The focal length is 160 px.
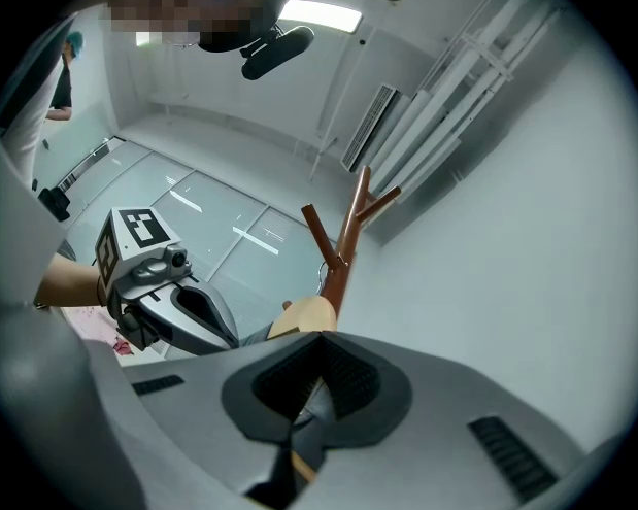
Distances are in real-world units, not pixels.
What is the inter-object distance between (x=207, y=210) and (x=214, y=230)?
0.676ft

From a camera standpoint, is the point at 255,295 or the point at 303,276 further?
the point at 303,276

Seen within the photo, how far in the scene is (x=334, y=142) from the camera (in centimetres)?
145.7

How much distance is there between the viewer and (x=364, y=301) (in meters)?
1.31

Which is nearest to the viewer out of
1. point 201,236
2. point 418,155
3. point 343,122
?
point 418,155

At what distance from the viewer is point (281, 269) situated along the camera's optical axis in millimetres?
1166

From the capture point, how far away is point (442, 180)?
3.365 feet

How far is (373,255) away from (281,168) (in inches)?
52.53

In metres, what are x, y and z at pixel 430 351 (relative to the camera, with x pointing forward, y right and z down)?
(0.591, 0.544, 0.478)

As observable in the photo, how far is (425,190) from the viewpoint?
4.035ft

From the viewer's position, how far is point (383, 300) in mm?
1165

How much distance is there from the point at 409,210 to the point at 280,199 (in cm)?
125.1

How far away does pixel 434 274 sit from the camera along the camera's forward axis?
0.81 meters

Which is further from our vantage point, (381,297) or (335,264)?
(381,297)

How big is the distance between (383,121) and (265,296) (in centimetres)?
157.3

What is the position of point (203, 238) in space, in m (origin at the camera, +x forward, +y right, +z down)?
(1.035, -0.881, -0.125)

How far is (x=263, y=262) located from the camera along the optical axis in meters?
1.14

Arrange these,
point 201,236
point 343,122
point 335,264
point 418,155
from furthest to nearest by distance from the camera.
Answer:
point 343,122 → point 201,236 → point 418,155 → point 335,264

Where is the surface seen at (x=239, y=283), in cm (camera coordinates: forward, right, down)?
(102.7, -56.1, 20.4)

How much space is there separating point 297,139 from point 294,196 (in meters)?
0.76

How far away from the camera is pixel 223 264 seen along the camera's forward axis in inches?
40.62

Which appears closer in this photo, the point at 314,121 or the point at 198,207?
the point at 198,207

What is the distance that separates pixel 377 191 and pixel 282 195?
87.5 cm
